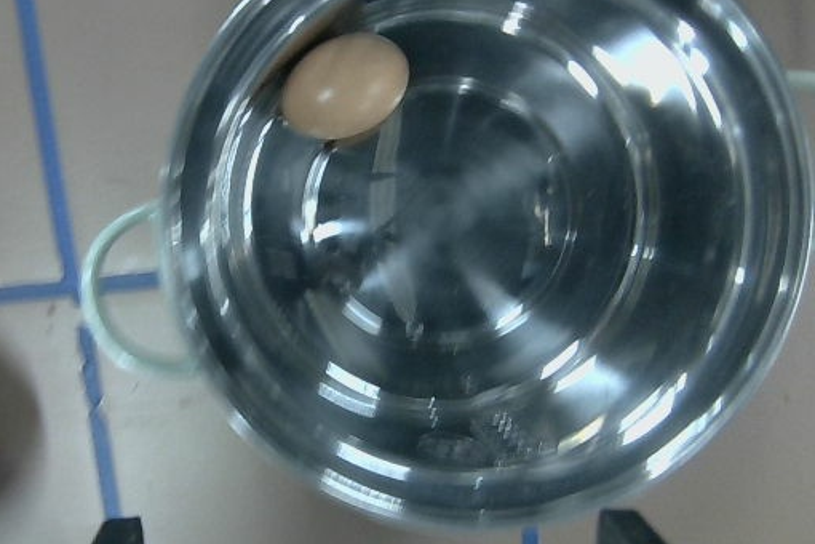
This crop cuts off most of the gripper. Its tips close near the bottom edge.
1. Figure out the distance from the fingertips to the egg near (344, 88). I need it in mm.
210 mm.
